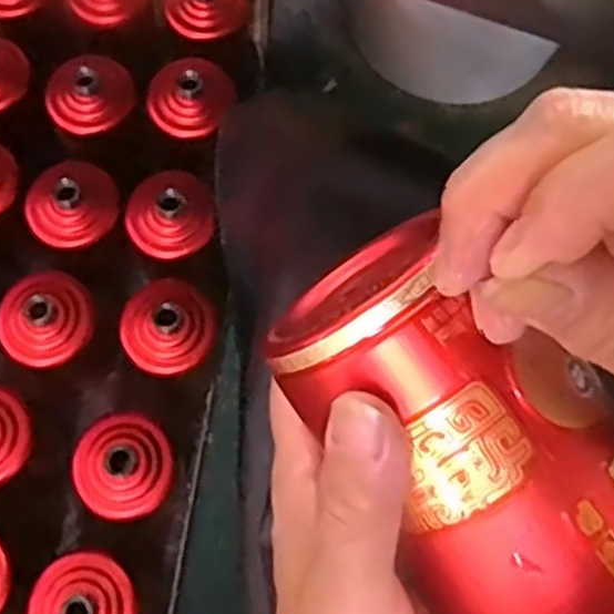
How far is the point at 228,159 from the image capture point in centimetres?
69.0

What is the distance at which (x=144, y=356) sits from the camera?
2.326 feet

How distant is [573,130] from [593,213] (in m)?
0.021

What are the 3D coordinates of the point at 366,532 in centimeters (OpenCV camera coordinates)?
(1.4, 5.6, 22.7)

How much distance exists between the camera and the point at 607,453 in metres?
0.241

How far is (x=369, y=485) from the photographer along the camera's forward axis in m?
0.223

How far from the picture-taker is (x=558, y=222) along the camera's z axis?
16.4 cm

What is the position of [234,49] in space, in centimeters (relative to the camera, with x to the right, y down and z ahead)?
(-8.6, -30.3, 94.6)

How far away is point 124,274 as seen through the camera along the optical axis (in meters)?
0.861

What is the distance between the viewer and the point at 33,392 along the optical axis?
845 millimetres

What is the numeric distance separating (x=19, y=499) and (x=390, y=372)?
2.235 feet

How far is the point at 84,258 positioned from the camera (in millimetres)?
850

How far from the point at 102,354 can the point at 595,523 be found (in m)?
0.694

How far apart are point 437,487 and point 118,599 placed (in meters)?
0.497

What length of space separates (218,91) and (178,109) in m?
0.041

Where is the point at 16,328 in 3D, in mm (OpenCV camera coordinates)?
(-243, 16, 692)

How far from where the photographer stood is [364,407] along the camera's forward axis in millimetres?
220
